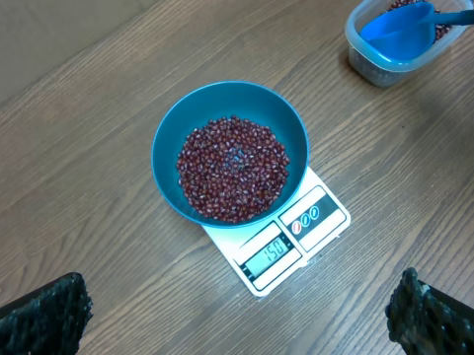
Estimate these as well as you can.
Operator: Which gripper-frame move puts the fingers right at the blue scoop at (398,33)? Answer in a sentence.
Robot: I can touch the blue scoop at (398,33) with my fingertips by moving 19.6 cm to the right, 6.0 cm up and 37.9 cm forward.
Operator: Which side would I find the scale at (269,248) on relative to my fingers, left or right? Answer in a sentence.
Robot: The scale at (269,248) is positioned to the gripper's right.
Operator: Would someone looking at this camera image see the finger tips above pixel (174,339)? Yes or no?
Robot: Yes.
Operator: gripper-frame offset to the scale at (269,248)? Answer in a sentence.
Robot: Measured from the fingertips in the end effector's frame, the scale at (269,248) lies 2.9 cm to the right, 17.4 cm down and 24.0 cm forward.
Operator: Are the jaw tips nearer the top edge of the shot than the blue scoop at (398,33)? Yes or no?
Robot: No.
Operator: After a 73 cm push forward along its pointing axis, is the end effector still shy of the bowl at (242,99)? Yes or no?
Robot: no
